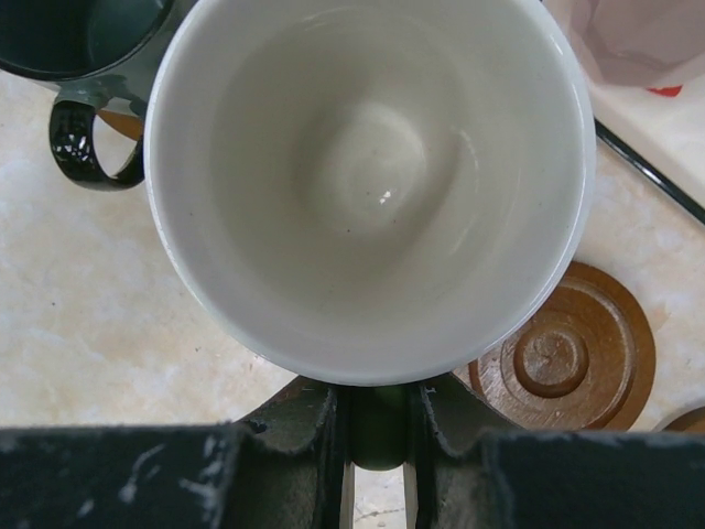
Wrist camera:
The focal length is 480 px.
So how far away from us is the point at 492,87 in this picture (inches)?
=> 4.0
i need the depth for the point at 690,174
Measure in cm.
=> 24.0
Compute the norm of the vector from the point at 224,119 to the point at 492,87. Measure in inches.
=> 2.2
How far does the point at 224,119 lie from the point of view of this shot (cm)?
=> 9.7
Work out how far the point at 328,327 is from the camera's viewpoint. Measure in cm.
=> 10.1
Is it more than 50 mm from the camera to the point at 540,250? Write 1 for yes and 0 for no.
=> 1
